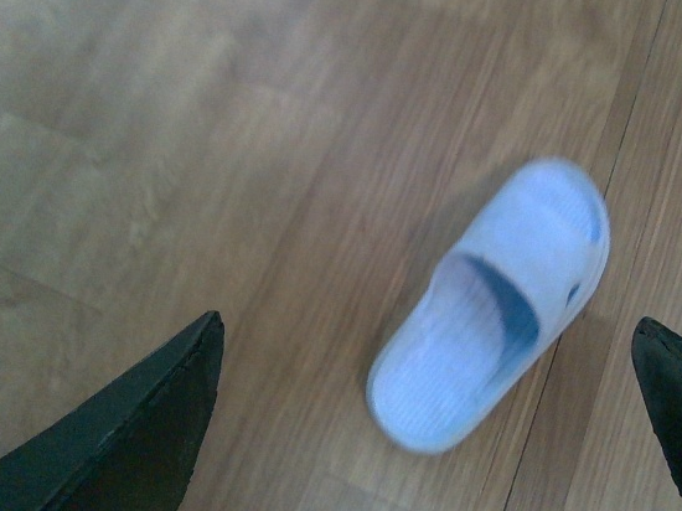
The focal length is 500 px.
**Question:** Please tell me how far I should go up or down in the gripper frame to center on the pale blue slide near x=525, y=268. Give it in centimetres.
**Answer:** 13.5 centimetres down

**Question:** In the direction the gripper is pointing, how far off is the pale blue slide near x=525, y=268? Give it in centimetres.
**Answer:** 20.9 centimetres

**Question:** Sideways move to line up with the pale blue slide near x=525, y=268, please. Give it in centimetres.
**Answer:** 8.8 centimetres to the right

